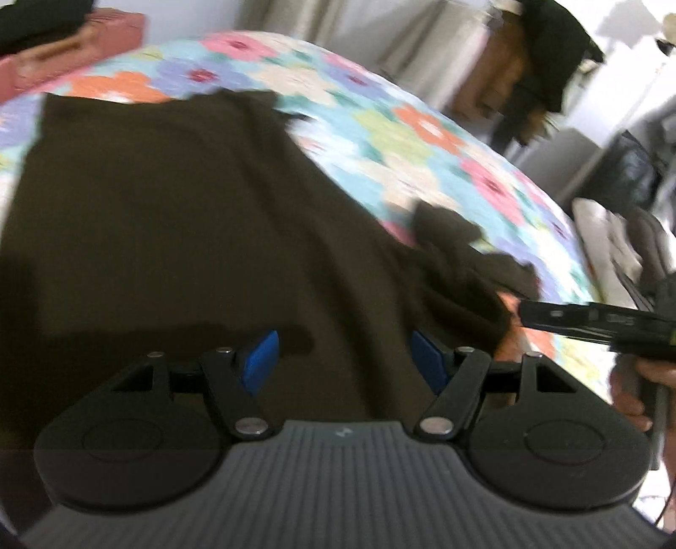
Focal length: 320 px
[request] what is distance of point [344, 230] to the camera
Reply in plain English.
[reply] Point [344, 230] is at a depth of 288 mm.
[request] From where this photo was taken, how far away is point [372, 324]? Reply in plain English.
[reply] The camera is separated from point [372, 324] by 234 mm.
[request] how far away is point [551, 193] from the camera in this shot
Reply in plain English.
[reply] The depth of point [551, 193] is 1251 mm.
[request] Of point [129, 185] and point [304, 33], which one is farther from the camera? Reply in plain English.
[reply] Looking at point [304, 33] and point [129, 185], the one further back is point [304, 33].
[request] depth from camera for point [521, 409]
Reply in plain English.
[reply] The distance from the camera to point [521, 409] comes out to 60 mm.
[request] Camera-to-point [410, 236] range? Reply in plain English.
[reply] The range from the camera to point [410, 236] is 340 mm.
